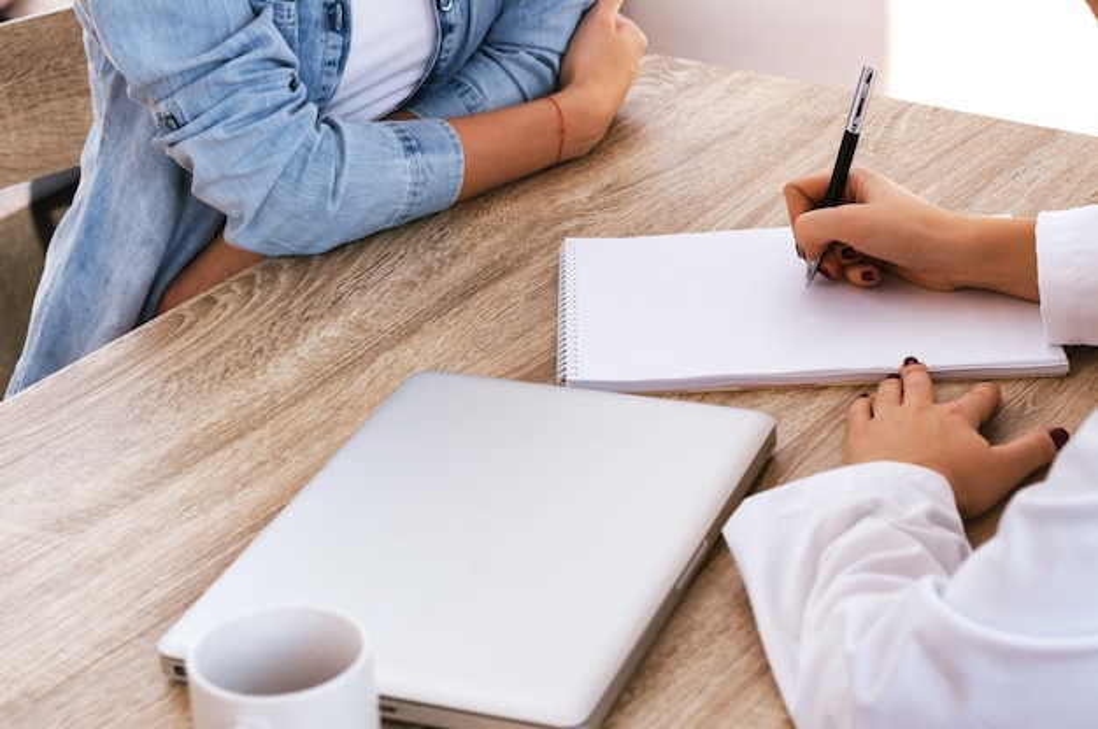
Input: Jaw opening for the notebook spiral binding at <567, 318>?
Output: In reality, the notebook spiral binding at <567, 318> is 1 centimetre wide.
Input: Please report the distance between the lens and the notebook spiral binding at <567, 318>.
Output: The notebook spiral binding at <567, 318> lies at roughly 126 centimetres from the camera.
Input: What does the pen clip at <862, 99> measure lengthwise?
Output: At its longest, the pen clip at <862, 99> measures roughly 4 centimetres.
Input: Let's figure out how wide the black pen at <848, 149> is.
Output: The estimated width of the black pen at <848, 149> is 1 centimetre.
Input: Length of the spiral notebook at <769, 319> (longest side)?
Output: Tip to tip, the spiral notebook at <769, 319> measures about 28 centimetres.
